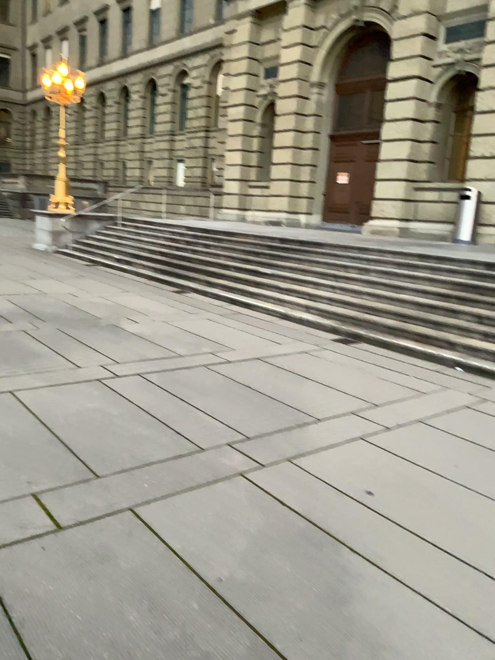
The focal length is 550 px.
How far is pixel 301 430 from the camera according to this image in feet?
13.7

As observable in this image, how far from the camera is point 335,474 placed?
3502 mm

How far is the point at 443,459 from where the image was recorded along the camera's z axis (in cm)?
389

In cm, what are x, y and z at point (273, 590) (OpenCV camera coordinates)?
(11, 115, 235)

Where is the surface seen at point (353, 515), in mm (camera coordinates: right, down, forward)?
(589, 1065, 3021)

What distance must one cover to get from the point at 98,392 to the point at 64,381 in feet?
1.20

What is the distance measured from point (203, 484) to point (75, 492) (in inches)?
28.5

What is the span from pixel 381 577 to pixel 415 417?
2.37 metres

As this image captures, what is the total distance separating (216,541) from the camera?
266 cm

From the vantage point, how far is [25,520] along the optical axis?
270 cm

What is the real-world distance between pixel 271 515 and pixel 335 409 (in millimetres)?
1905

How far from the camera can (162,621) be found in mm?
2109

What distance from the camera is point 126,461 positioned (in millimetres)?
3418

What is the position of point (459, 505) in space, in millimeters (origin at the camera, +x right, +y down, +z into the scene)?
(1262, 1085, 3252)

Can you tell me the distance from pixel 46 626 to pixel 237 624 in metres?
0.71

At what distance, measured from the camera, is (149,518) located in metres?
2.81

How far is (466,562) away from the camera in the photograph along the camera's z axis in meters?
2.69
